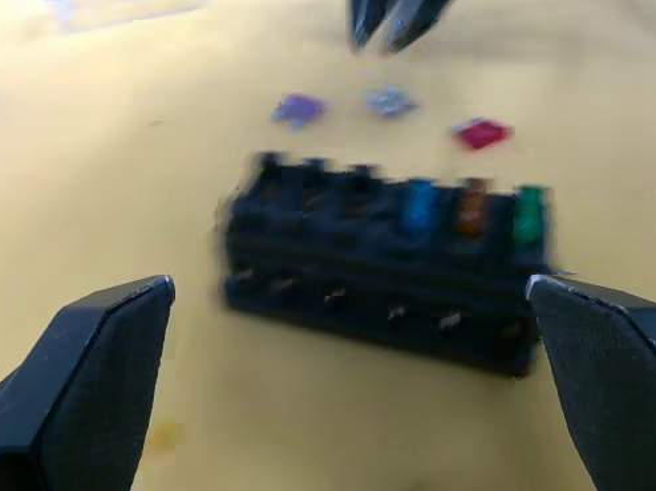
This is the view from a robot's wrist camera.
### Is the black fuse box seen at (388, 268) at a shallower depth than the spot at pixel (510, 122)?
yes

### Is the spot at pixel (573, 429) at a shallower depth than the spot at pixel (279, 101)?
yes

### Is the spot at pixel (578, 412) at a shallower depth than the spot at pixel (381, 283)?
yes

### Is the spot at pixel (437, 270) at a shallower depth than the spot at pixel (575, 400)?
no

